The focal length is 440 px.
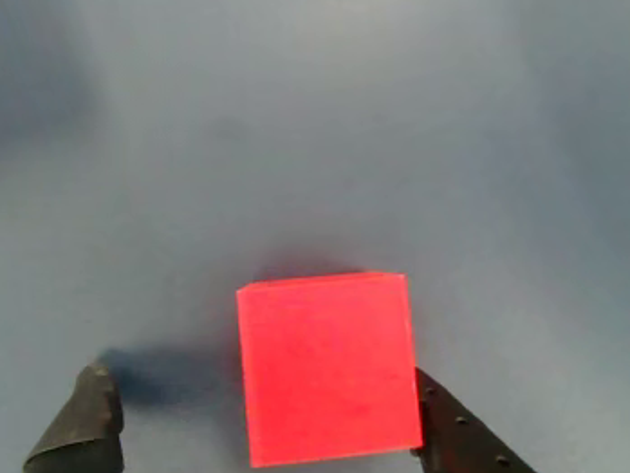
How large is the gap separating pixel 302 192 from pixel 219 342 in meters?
0.054

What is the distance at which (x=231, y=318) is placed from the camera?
138 millimetres

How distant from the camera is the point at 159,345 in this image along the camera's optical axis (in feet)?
0.445

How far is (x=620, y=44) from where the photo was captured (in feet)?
0.515

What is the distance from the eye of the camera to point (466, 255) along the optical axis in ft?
0.485

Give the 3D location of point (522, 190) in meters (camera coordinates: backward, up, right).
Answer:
(-0.151, 0.015, 0.070)

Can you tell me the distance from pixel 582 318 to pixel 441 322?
50mm

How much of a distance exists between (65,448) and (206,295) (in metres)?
0.055

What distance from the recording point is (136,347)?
0.135 meters

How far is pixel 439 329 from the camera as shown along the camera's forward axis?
5.73 inches

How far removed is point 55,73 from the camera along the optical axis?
13.4cm

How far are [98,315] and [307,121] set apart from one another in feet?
0.290

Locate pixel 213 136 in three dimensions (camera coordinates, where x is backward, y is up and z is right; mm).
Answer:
(-141, 32, -32)

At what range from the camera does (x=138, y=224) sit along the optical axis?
0.447 feet
